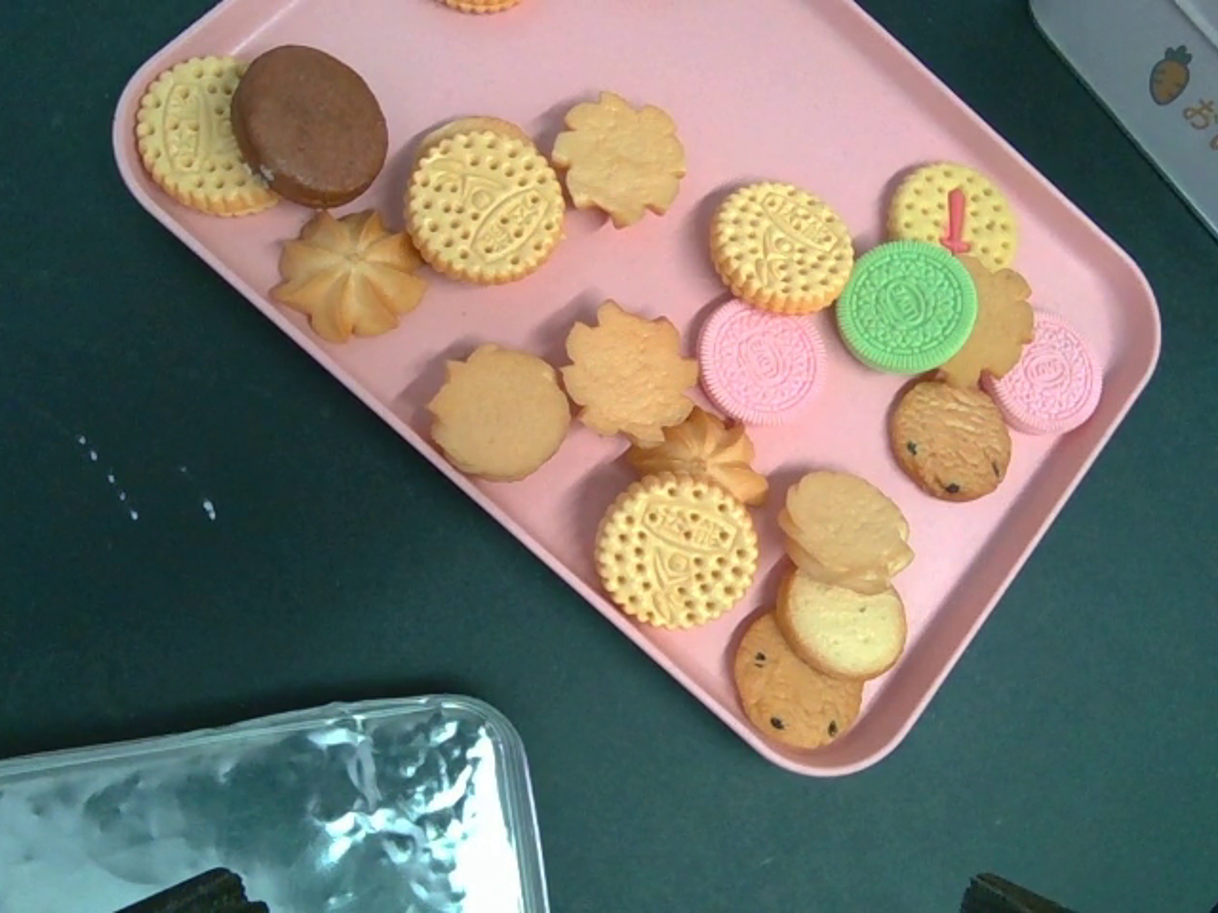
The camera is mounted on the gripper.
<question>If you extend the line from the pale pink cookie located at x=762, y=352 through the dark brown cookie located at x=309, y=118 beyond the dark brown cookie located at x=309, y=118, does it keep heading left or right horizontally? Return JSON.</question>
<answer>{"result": "left"}</answer>
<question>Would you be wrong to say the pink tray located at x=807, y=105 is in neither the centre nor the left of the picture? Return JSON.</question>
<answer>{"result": "no"}</answer>
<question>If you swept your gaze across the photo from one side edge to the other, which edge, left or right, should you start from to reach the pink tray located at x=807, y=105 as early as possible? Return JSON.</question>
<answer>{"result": "right"}</answer>
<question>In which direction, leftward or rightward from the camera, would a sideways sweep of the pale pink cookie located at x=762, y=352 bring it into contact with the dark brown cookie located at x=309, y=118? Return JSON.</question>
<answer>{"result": "leftward"}</answer>
